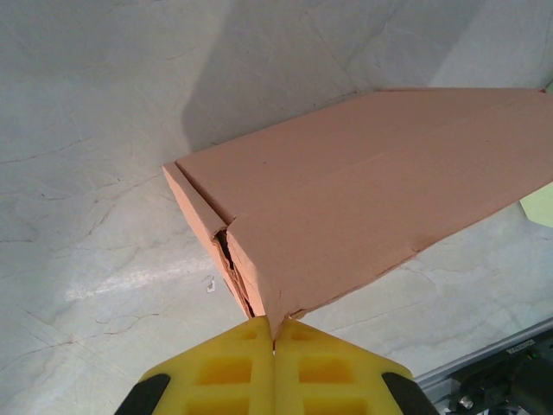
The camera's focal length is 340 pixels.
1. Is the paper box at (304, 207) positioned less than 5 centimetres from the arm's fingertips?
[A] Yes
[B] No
[A] Yes
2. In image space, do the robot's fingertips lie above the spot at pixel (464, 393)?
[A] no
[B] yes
[B] yes
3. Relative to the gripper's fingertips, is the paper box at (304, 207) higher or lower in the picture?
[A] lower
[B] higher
[B] higher
